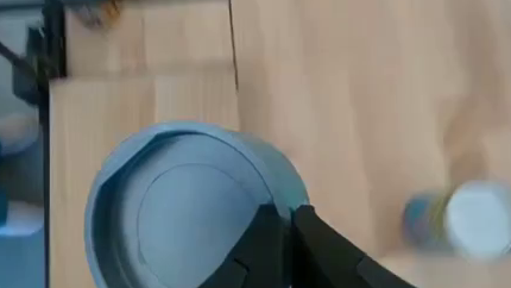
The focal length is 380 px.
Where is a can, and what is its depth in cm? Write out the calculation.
Pixel: (462, 220)
Edge pixels: (463, 185), (463, 255)
Span in the image = 255 − 185 = 70 px
Actual span ≈ 6.0 cm
Distance from the camera = focal length × actual span ÷ span in the image = 380 × 6.0 ÷ 70 = 32.6 cm
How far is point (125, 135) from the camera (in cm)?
39.7
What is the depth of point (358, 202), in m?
0.428
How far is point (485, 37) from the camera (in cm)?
46.6
